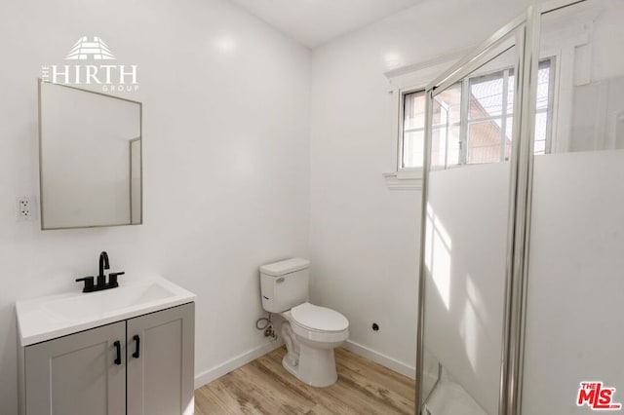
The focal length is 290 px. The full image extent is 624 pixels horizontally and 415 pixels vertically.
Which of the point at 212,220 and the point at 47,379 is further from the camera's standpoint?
the point at 212,220

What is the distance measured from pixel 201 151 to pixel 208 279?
90 centimetres

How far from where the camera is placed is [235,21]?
2133 mm

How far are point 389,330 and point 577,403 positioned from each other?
1.48 metres

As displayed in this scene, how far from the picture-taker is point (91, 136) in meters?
1.50

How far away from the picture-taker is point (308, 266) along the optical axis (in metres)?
2.54

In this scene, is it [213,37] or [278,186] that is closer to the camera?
[213,37]

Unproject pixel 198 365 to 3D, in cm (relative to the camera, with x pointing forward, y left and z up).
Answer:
(200, 79, -110)

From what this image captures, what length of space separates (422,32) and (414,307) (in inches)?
79.6

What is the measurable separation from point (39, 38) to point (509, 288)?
232 cm

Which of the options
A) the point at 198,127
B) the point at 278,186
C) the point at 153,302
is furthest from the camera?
the point at 278,186

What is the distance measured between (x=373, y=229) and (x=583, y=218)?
61.5 inches

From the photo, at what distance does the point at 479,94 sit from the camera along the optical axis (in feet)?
4.15

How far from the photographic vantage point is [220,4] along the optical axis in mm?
2037

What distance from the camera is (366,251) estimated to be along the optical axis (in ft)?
8.02

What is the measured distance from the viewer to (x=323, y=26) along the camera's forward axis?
7.89ft

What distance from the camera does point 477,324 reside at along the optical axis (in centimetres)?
119

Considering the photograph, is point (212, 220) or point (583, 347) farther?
point (212, 220)

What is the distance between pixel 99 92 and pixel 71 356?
1.29 meters

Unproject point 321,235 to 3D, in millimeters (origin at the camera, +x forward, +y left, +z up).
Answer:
(2766, -89, -268)

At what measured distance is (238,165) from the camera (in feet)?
7.25

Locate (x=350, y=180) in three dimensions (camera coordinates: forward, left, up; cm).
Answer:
(252, -34, 24)

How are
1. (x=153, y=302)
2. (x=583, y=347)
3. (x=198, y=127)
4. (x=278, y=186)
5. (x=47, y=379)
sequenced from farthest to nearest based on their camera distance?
(x=278, y=186), (x=198, y=127), (x=153, y=302), (x=47, y=379), (x=583, y=347)
